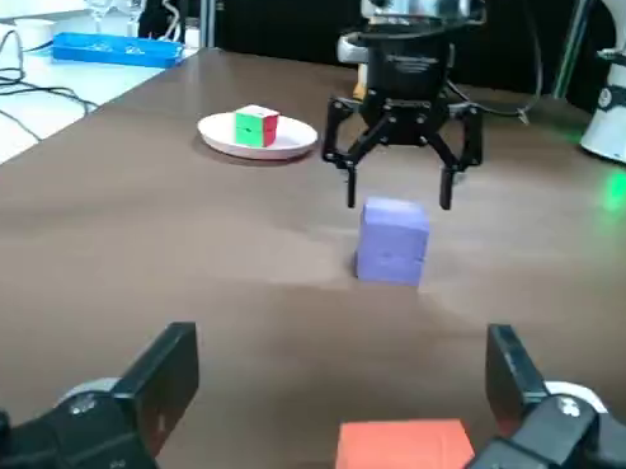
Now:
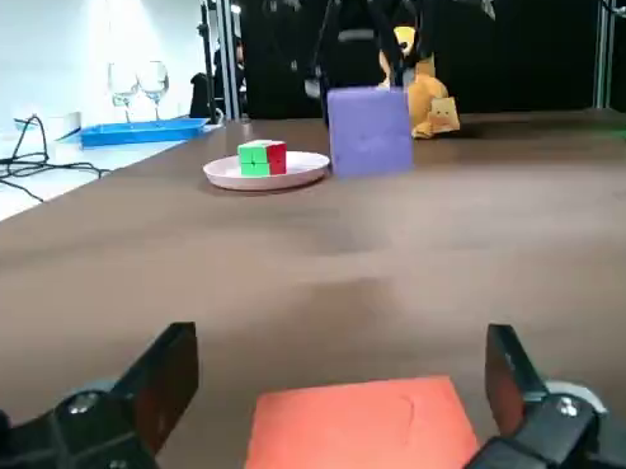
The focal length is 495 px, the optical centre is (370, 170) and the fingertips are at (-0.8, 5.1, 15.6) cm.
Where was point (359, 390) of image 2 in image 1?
[383, 429]
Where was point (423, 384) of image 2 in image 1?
[441, 430]
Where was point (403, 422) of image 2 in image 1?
[424, 458]
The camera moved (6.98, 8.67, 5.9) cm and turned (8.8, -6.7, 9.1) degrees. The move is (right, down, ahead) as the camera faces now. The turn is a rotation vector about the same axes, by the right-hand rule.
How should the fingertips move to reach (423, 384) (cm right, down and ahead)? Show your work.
Match in image 1: (441, 430)
Lens distortion: small
Without the rotation = (441, 430) rotated by (-8.8, 6.7, -9.1) degrees = (564, 524)
Disparity in x = 564 - 423 = 141 px
Pixels from centre = 564 - 370 = 194 px
Depth = (focal length * move right - pixels from centre * move ahead) / disparity = (495 * 6.98 - 194 * 5.9) / 141 = (3455.1 - 1144.6) / 141 = 2310.5 / 141 = 16.4 cm
Right of the camera = (x - centre x) * depth / focal length = (423 - 370) * 16.4 / 495 = 1.8 cm
Down from the camera = (y - centre y) * depth / focal length = (384 - 170) * 16.4 / 495 = 7.1 cm
From the fingertips = (right, down, depth) - fingertips = (1.8, 7.1, 16.4) - (-0.8, 5.1, 15.6) = (2.6, 2.0, 0.8) cm
Between the fingers? no
